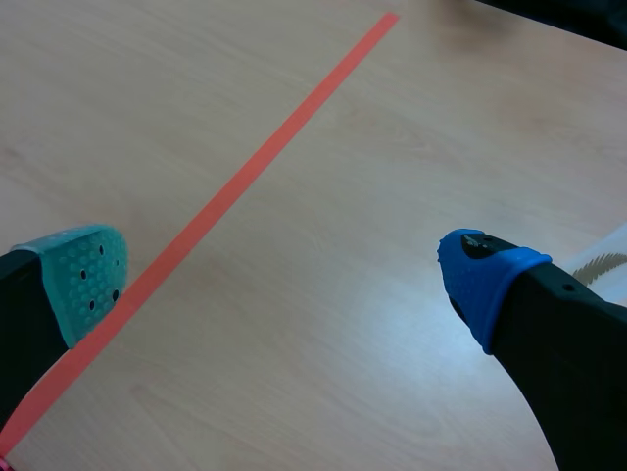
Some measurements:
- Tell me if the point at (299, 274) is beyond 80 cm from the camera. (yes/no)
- No
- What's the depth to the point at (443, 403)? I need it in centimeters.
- 28.7 cm
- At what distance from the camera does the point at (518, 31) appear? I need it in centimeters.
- 51.4 cm
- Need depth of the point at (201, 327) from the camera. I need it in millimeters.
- 307 mm
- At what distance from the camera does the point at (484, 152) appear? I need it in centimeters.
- 40.8 cm
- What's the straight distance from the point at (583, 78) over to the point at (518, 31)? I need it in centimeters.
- 10.8 cm
